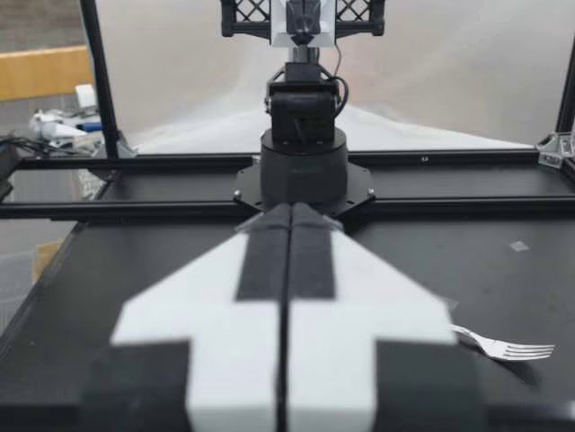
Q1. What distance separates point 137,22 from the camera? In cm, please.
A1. 90.8 cm.

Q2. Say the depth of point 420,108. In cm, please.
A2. 112.2 cm.

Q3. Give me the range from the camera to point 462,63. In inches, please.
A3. 41.5 in.

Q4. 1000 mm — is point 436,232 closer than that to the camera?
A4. Yes.

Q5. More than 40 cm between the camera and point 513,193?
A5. Yes.

